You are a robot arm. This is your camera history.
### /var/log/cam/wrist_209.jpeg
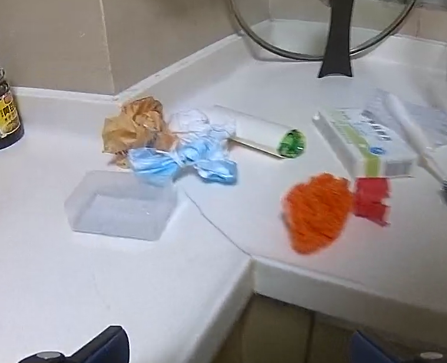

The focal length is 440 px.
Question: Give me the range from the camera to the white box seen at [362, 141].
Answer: approx. 43.9 cm

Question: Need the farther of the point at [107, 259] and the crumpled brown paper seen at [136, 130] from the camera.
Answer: the crumpled brown paper seen at [136, 130]

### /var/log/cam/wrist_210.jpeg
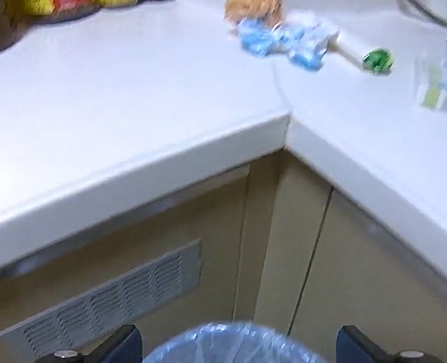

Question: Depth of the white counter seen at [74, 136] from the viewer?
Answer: approx. 35.5 cm

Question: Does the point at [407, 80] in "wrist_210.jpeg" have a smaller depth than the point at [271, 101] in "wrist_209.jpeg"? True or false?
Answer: true

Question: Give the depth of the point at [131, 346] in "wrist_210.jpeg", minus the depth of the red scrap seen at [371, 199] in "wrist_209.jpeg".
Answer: -22.6 cm

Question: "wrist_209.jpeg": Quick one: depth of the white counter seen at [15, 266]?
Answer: approx. 33.9 cm

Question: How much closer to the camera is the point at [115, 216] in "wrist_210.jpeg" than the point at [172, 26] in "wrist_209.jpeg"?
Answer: 19.2 cm

